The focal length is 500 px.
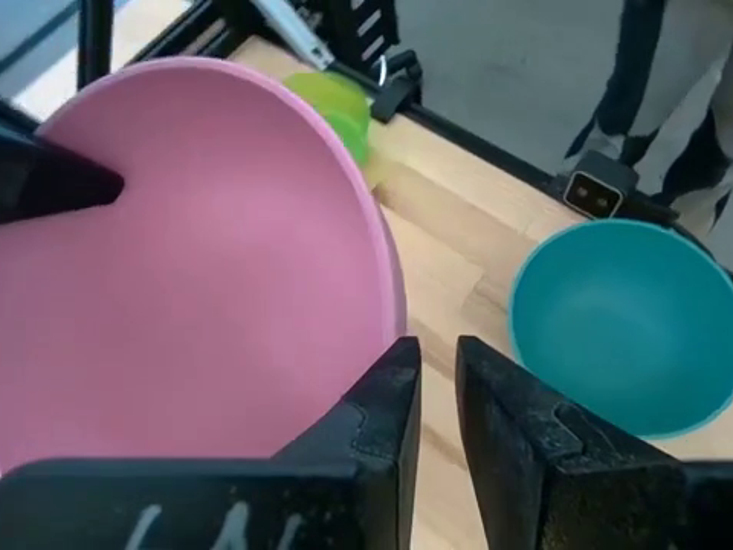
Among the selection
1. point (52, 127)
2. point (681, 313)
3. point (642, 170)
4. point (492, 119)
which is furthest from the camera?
point (492, 119)

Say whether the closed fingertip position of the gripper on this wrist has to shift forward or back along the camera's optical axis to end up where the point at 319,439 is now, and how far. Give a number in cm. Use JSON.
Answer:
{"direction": "back", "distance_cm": 4.4}

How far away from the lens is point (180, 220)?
193 mm

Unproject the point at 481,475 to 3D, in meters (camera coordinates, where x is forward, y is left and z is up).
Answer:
(0.085, -0.020, -0.035)

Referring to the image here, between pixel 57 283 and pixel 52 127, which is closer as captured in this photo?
pixel 52 127

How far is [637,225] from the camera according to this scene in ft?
1.087

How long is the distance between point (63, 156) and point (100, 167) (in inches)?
0.54

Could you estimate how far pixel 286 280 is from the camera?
18.5 centimetres

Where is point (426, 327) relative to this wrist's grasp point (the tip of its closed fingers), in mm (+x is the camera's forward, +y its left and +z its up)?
(294, -33, -23)

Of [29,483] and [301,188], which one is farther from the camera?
[301,188]

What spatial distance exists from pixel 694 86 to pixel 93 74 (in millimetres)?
834

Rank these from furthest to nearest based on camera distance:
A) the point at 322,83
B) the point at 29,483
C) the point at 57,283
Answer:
the point at 322,83, the point at 57,283, the point at 29,483

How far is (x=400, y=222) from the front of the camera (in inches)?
17.58

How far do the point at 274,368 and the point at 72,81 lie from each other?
54.5cm

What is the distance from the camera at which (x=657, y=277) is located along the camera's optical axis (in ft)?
1.135

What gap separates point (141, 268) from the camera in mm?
195

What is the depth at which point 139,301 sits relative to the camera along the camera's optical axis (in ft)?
0.640

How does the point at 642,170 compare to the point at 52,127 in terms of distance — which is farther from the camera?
the point at 642,170

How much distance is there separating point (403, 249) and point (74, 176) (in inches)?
11.61

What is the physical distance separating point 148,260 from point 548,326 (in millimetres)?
285

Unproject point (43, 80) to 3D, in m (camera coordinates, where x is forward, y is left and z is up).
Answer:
(0.579, 0.364, 0.220)

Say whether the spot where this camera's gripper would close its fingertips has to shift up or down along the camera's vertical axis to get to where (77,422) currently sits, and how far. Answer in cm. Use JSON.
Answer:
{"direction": "down", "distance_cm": 3.1}

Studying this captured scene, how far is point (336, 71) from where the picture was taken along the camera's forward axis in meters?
0.541

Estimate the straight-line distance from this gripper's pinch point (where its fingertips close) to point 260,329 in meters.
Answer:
0.099

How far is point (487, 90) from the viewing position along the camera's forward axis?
1.449 metres

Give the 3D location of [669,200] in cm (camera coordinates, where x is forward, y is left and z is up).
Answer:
(104.0, -66.5, 16.3)

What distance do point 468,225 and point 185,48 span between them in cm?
39.0
